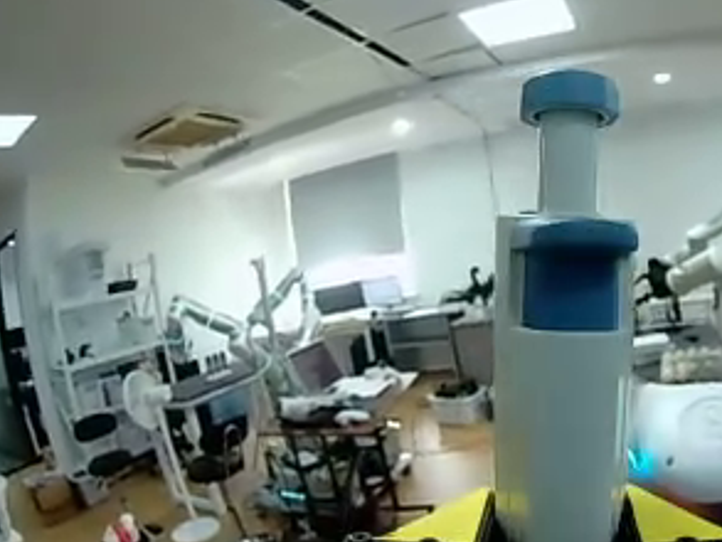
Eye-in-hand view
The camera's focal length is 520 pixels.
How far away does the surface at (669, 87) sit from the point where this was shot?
3.77 m
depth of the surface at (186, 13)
2.27 m
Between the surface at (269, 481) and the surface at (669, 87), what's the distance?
4.37 m
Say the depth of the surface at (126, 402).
2.71 m
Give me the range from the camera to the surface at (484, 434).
3.44 m
